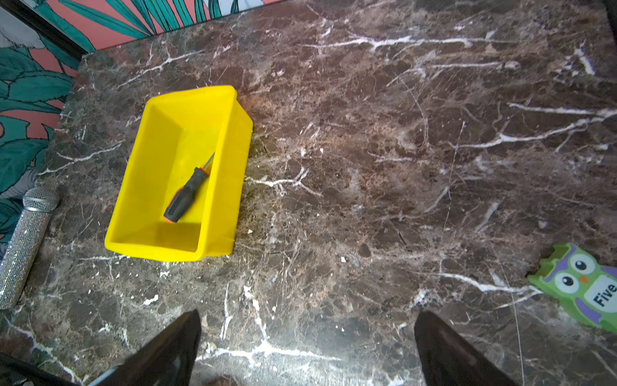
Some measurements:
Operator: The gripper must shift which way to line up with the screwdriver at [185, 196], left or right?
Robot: Left
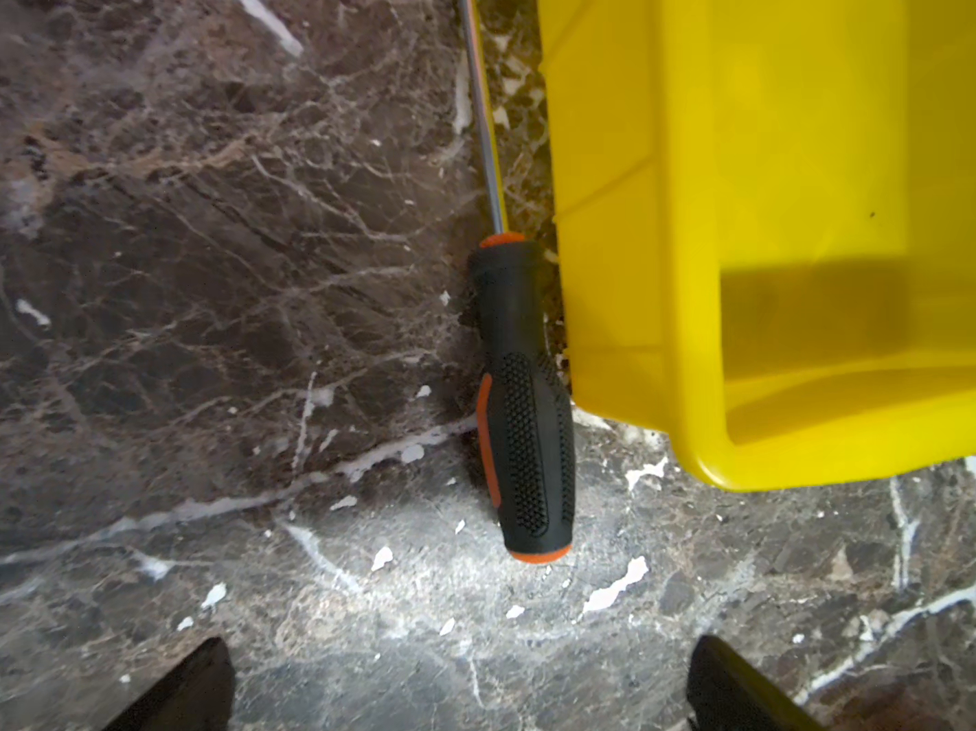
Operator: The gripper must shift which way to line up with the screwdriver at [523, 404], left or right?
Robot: Right
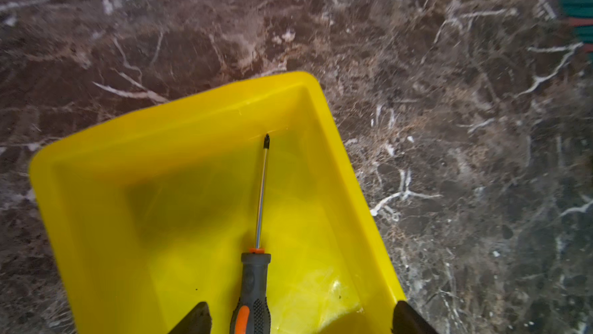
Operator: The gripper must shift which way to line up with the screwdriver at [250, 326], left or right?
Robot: Left
